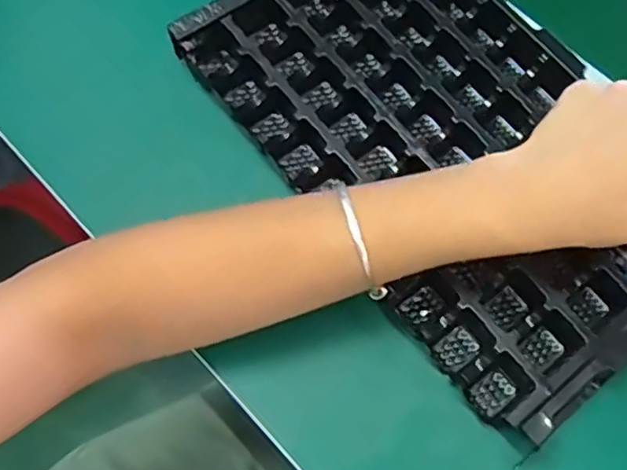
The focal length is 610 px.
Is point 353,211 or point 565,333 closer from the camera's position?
point 353,211

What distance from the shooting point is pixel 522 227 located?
297 millimetres

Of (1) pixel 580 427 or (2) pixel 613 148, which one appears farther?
(1) pixel 580 427

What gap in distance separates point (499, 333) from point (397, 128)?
0.147 m

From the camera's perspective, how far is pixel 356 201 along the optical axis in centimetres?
30.7

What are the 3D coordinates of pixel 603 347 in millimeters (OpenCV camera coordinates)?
(164, 64, 328)

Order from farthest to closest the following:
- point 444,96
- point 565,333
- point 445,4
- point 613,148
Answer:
point 445,4, point 444,96, point 565,333, point 613,148

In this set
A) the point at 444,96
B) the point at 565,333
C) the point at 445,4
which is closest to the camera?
the point at 565,333

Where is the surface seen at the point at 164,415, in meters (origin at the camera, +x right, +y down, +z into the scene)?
(-0.120, 0.149, 0.534)

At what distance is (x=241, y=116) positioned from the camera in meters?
0.419

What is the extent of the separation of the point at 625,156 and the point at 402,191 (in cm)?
11.4

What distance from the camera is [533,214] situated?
296mm

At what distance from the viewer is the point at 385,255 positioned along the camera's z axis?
30.5 centimetres

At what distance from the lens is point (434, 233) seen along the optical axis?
0.301 meters

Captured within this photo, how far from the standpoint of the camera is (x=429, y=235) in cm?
30.1

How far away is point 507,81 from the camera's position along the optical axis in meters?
0.395

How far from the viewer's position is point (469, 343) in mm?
360

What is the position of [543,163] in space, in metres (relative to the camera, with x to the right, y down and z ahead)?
(0.116, -0.036, 0.298)

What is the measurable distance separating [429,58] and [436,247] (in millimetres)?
185

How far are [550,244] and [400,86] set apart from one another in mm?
178

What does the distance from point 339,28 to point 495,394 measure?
0.911 ft

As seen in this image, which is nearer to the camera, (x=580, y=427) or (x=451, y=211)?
(x=451, y=211)

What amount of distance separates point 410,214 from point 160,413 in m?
0.340
